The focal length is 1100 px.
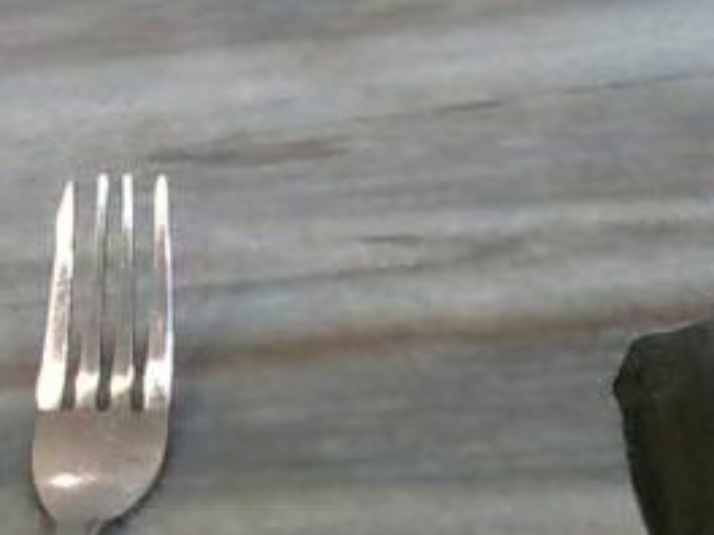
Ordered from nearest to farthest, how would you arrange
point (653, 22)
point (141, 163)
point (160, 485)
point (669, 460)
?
1. point (669, 460)
2. point (160, 485)
3. point (141, 163)
4. point (653, 22)

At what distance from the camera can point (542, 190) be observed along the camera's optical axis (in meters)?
0.246

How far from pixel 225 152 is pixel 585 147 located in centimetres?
8.2

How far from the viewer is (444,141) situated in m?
0.263

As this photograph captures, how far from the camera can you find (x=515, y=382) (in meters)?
0.197

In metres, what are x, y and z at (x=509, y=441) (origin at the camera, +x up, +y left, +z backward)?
(-0.028, -0.024, -0.185)

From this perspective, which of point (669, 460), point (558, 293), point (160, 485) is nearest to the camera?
point (669, 460)

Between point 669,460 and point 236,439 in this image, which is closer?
point 669,460

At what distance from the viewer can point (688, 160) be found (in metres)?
0.254

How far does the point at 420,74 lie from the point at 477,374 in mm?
116

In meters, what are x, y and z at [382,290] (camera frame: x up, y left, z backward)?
(-0.004, -0.005, -0.219)

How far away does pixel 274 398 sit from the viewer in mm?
193

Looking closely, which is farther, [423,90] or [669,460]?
[423,90]

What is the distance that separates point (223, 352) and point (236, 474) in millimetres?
31

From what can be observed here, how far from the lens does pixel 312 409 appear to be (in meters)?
0.191

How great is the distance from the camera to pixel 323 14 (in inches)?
12.80

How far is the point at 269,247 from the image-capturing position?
0.230 meters

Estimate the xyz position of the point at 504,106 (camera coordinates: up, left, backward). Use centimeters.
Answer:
(3.9, -3.5, -27.7)

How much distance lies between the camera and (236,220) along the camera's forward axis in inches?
9.40

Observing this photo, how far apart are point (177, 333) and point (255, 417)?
28 mm

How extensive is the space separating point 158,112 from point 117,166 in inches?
1.07

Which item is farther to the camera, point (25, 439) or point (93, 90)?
point (93, 90)

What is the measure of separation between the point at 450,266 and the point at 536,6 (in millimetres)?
127
